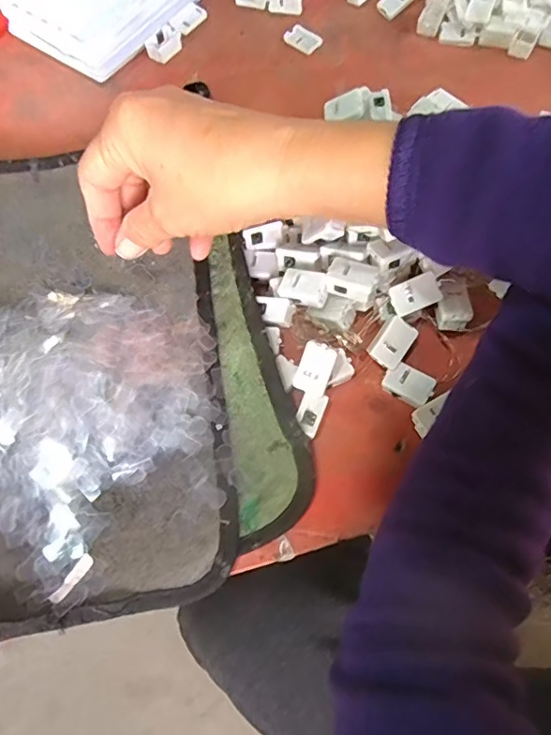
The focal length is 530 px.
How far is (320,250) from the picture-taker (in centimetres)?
30.3

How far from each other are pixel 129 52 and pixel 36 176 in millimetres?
129

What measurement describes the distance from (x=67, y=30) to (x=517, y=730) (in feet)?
1.612

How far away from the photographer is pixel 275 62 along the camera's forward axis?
0.411m

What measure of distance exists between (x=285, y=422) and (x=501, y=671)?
147mm

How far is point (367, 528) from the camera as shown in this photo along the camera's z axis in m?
0.281

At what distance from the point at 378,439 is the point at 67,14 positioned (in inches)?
14.87

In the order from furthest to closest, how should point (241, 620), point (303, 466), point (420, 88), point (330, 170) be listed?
point (420, 88) > point (241, 620) > point (303, 466) > point (330, 170)

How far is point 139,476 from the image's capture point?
0.934ft

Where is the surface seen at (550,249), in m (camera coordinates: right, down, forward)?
(0.104, -0.044, 0.195)

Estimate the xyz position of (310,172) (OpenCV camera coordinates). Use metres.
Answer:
(0.014, -0.078, 0.213)

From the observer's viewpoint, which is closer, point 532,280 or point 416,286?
point 532,280

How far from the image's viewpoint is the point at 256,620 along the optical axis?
305mm

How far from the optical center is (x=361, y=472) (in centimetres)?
28.6

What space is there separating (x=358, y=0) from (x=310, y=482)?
0.383 meters

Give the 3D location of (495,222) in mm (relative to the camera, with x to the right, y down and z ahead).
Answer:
(83, -54, 196)

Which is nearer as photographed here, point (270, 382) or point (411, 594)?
point (411, 594)

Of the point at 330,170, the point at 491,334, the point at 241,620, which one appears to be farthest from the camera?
the point at 241,620

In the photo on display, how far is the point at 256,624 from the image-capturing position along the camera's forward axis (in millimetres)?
304

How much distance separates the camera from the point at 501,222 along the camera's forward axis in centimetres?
19.4

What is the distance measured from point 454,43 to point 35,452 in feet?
1.346

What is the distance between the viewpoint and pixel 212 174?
8.87 inches

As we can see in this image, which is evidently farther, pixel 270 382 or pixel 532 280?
pixel 270 382
